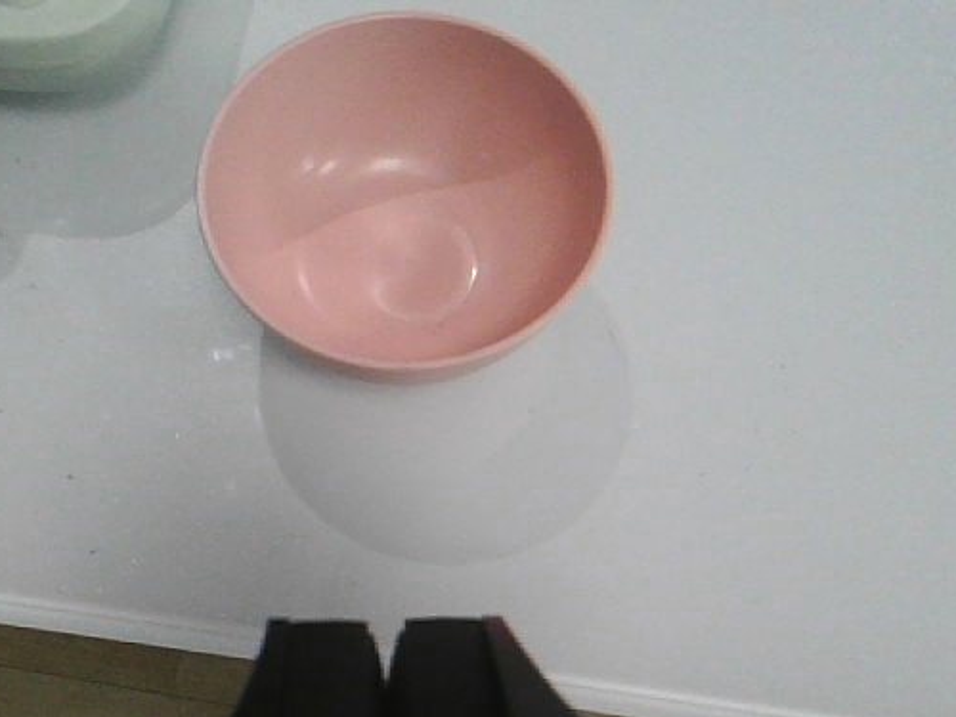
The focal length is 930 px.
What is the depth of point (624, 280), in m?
0.360
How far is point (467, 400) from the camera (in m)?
0.343
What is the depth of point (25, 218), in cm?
36.9
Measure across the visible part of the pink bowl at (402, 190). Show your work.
Actual size ≈ 12.8 cm
Edge pixels: (291, 340), (515, 41)
Size in pixels = sqrt((515 - 291)^2 + (340 - 41)^2) = 374 px
